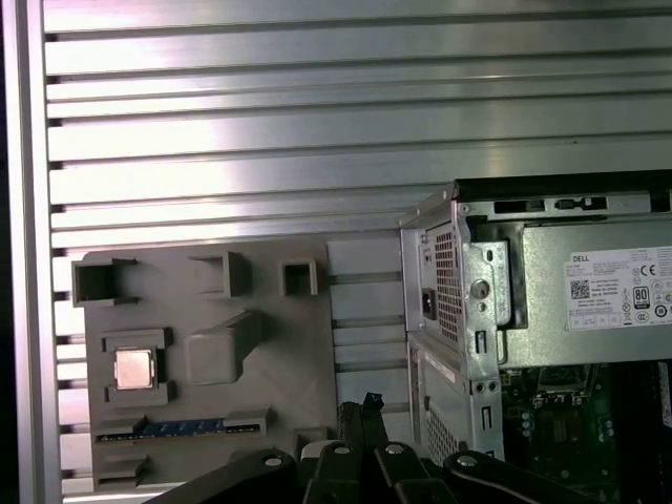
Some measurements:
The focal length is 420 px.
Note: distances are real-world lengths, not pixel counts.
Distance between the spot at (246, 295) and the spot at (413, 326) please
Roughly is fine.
15 cm

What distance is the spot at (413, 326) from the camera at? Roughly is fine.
37 cm

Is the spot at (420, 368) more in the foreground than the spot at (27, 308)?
yes

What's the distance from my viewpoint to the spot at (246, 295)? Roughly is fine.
37 cm

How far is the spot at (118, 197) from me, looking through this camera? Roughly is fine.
38 cm

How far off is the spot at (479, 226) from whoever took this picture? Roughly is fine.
21 cm

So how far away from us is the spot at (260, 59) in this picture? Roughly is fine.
39 cm

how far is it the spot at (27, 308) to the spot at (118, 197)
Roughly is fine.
13 cm

